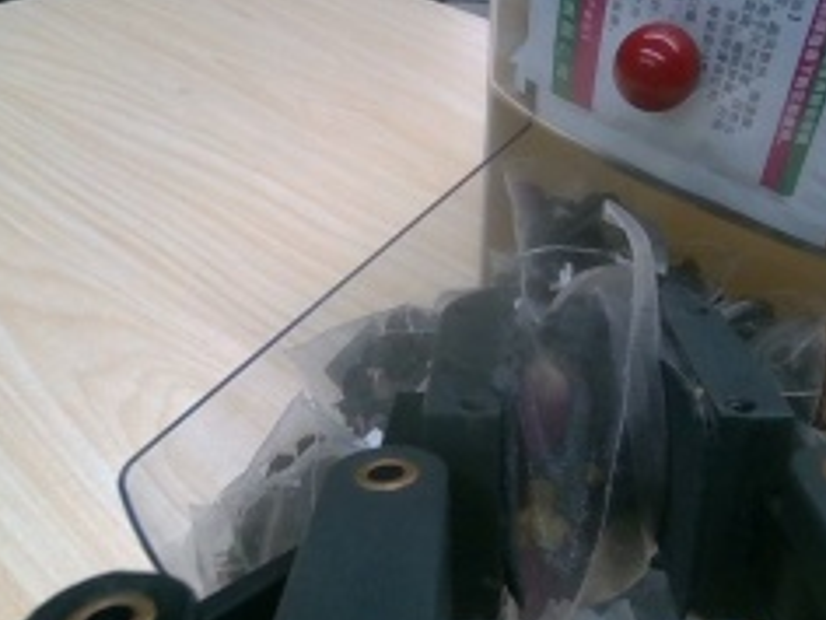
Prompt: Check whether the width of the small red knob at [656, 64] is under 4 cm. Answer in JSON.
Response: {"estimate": true}

